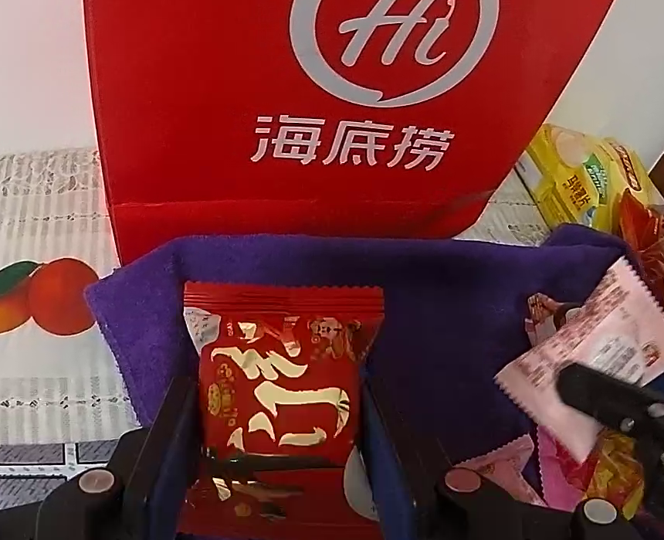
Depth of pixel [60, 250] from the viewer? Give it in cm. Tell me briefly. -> Approximately 23.7cm.
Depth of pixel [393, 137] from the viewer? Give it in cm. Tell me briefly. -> Approximately 21.1cm.
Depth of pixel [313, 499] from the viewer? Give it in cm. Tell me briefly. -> Approximately 10.4cm.
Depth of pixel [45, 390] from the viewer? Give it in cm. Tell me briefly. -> Approximately 18.9cm.
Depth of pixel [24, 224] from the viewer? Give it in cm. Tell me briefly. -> Approximately 24.0cm.
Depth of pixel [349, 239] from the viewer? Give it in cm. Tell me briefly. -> Approximately 24.6cm.
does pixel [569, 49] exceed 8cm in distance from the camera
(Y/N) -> Y.
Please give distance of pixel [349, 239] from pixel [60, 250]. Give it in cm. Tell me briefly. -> About 16.2cm apart.
